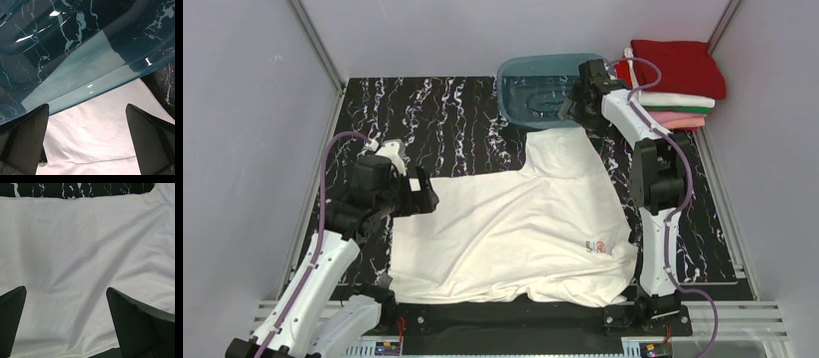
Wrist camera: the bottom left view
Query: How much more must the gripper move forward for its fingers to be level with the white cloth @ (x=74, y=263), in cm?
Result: roughly 13.0 centimetres
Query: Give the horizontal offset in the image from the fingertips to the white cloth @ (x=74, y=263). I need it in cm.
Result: right by 1.6 centimetres
